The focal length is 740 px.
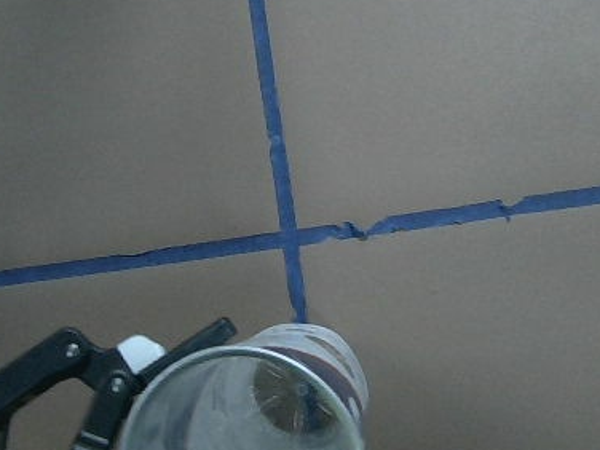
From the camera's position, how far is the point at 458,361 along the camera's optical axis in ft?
1.381

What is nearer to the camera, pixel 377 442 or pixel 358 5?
pixel 377 442

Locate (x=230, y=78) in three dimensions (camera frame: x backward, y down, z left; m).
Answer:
(-0.460, -0.091, 0.043)

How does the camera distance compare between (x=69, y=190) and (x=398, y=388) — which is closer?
(x=398, y=388)

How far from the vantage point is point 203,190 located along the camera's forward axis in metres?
0.453

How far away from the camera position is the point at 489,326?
0.421m

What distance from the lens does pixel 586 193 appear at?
424mm

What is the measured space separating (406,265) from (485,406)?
9.0 centimetres

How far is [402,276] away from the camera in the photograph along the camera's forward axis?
431 millimetres

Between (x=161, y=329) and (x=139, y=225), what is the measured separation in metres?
0.066

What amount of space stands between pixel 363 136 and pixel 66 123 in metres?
0.189

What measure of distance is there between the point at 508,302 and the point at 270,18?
0.224 metres

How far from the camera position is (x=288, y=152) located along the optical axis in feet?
1.474

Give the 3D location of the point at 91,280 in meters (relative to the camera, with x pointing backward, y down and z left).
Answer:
(-0.455, 0.034, 0.129)

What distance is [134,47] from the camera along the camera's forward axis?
471 mm

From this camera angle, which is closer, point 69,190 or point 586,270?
point 586,270

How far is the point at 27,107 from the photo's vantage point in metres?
0.475

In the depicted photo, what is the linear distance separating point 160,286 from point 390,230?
5.63 inches

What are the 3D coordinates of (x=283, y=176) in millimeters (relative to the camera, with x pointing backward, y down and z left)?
(-448, -30, 10)

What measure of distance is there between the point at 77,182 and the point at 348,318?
0.625 feet

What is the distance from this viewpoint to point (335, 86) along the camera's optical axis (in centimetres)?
45.0
